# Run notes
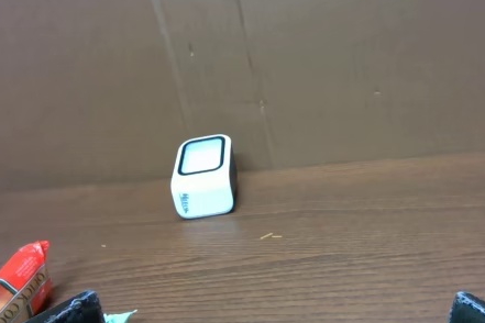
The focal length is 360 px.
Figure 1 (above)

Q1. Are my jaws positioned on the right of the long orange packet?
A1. yes

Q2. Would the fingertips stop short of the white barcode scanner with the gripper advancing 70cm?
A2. no

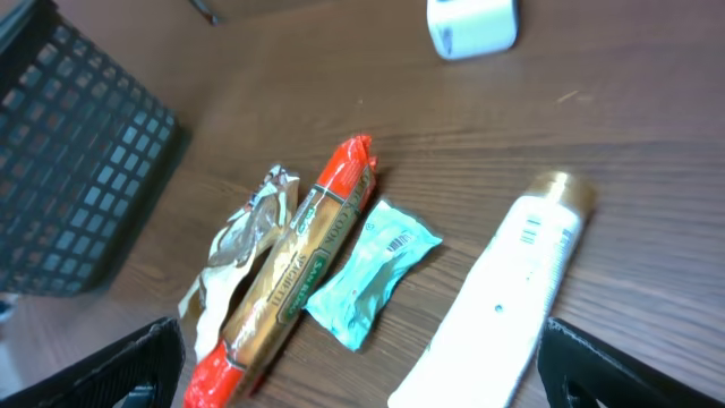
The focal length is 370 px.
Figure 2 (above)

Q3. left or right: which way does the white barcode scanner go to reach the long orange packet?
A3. left

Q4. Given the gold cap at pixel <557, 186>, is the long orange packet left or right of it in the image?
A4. left

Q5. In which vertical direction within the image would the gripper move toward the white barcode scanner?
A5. up

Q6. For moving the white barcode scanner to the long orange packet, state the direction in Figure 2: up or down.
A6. down

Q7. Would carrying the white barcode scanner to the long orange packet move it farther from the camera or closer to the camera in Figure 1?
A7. closer

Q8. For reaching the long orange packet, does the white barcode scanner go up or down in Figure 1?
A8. down

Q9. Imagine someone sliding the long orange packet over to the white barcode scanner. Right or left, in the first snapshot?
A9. right

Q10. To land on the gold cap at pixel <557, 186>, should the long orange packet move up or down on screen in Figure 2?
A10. up

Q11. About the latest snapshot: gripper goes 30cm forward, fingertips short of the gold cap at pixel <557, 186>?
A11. no

